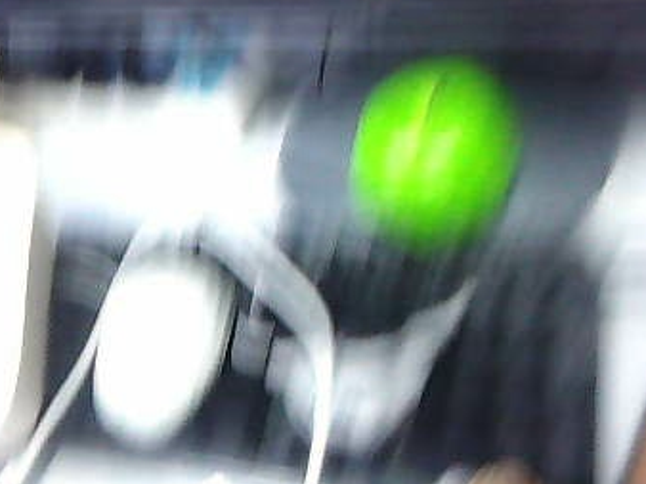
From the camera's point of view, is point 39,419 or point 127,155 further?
point 127,155

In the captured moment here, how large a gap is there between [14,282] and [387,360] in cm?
18.8

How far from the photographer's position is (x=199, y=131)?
0.582 m

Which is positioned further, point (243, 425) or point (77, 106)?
point (77, 106)

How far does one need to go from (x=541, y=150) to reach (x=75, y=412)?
277mm

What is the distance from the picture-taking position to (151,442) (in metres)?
0.414

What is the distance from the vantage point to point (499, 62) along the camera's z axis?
1.726 feet

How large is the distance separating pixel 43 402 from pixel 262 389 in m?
0.118

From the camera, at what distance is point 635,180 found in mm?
457

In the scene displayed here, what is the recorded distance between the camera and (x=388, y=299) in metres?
0.405

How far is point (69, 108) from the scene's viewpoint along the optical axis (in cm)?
61.6

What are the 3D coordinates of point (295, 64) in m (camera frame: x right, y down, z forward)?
(-0.019, -0.124, 0.598)

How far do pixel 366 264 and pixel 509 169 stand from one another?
0.274 ft

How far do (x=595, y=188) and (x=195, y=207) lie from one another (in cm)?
23.5

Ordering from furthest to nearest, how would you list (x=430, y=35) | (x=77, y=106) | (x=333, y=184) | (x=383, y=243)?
(x=77, y=106)
(x=430, y=35)
(x=333, y=184)
(x=383, y=243)

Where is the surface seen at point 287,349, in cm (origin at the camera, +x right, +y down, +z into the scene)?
(-1.7, 5.0, 41.0)

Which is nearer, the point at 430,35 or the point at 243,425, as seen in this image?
the point at 243,425

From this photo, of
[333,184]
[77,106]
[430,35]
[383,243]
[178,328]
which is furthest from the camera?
[77,106]

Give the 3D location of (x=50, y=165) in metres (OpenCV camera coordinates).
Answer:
(-0.198, -0.055, 0.618)

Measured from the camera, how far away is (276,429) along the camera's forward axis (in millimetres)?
390

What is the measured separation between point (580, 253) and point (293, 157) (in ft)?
0.645

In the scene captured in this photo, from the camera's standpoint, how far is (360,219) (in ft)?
1.426

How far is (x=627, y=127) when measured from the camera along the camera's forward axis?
48.1 centimetres
